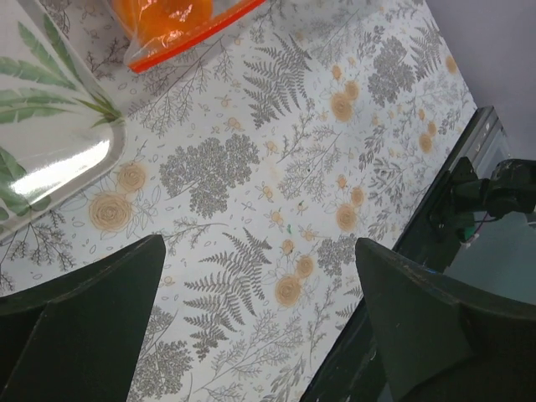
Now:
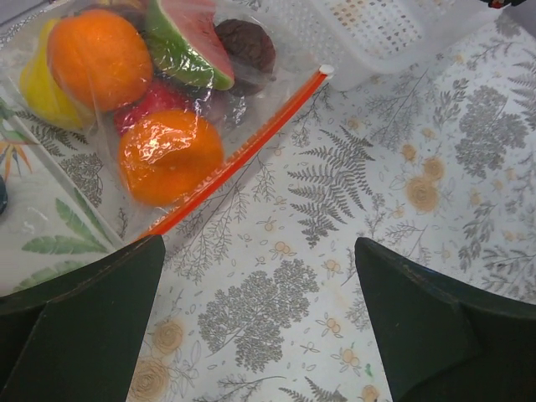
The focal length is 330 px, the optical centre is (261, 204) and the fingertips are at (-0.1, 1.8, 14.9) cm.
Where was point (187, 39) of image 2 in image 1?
out of view
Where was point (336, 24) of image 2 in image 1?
out of view
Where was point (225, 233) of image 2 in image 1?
[187, 99]
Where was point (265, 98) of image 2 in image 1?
out of view
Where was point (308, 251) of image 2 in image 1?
[254, 131]
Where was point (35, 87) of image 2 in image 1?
out of view
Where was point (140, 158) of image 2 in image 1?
out of view
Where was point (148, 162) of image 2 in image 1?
out of view
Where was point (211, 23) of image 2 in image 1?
out of view
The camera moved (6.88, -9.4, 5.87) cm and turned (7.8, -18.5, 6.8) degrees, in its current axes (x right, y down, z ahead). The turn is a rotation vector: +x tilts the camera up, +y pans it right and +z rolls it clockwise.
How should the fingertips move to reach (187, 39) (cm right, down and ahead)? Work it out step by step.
Match in image 1: out of view, so can't triangulate
Estimated depth: about 24.5 cm
Right of the camera = (x - centre x) * depth / focal length = (187 - 261) * 24.5 / 330 = -5.5 cm
Down from the camera = (y - centre y) * depth / focal length = (39 - 204) * 24.5 / 330 = -12.2 cm
From the fingertips = (right, down, depth) - fingertips = (-5.5, -12.2, 24.5) - (-0.1, 1.8, 14.9) = (-5.4, -14.0, 9.6) cm
Between the fingers? no
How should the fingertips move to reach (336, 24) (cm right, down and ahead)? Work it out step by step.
Match in image 1: out of view, so can't triangulate
Estimated depth: about 31.1 cm
Right of the camera = (x - centre x) * depth / focal length = (336 - 261) * 31.1 / 330 = 7.1 cm
Down from the camera = (y - centre y) * depth / focal length = (24 - 204) * 31.1 / 330 = -17.0 cm
From the fingertips = (right, down, depth) - fingertips = (7.1, -17.0, 31.1) - (-0.1, 1.8, 14.9) = (7.2, -18.8, 16.2) cm
Between the fingers? no
